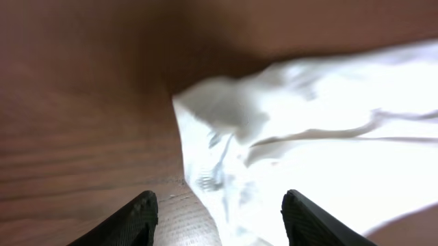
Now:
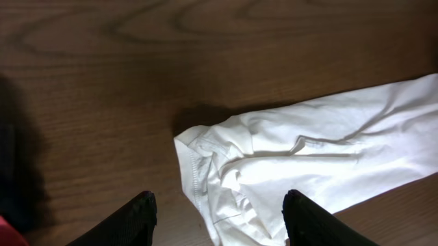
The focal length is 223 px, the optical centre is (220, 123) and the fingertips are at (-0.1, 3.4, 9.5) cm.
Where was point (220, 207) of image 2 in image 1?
[240, 207]
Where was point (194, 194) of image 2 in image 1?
[202, 187]
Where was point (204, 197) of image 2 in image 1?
[217, 193]
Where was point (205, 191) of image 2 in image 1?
[219, 183]
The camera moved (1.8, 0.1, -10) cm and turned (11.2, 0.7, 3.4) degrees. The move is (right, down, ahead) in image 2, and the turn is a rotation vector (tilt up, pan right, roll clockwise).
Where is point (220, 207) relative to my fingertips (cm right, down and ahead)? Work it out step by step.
Same point in image 1: (240, 207)
Lens distortion: small
Without the rotation = (240, 207) rotated by (-11.2, -0.7, -3.4) degrees = (246, 260)
Parallax in y = 260 - 207 = 53 px
Pixels from centre = 260 - 123 = 137 px
Depth = (focal length × move down - pixels from centre × move ahead) / parallax = (223 × 0.1 - 137 × (-10)) / 53 = (22.3 - (-1370)) / 53 = 1392.3 / 53 = 26.3 cm
Right of the camera ≈ -0.1 cm
Down from the camera ≈ 10.0 cm
From the fingertips = (right, down, depth) - fingertips = (-0.1, 10.0, 26.3) - (-0.1, 3.4, 9.5) = (0.0, 6.6, 16.8) cm
If I closed now, would that point be between the fingertips? no
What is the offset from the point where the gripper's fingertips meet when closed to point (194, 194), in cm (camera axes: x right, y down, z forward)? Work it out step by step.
Same point in image 1: (202, 187)
Lens distortion: small
Without the rotation = (202, 187) rotated by (-11.2, -0.7, -3.4) degrees = (203, 239)
Parallax in y = 239 - 194 = 45 px
Pixels from centre = 239 - 123 = 116 px
Depth = (focal length × move down - pixels from centre × move ahead) / parallax = (223 × 0.1 - 116 × (-10)) / 45 = (22.3 - (-1160)) / 45 = 1182.3 / 45 = 26.3 cm
Right of the camera ≈ -3.2 cm
Down from the camera ≈ 8.4 cm
From the fingertips = (right, down, depth) - fingertips = (-3.2, 8.4, 26.3) - (-0.1, 3.4, 9.5) = (-3.1, 5.0, 16.8) cm
If I closed now, would that point be between the fingertips? no
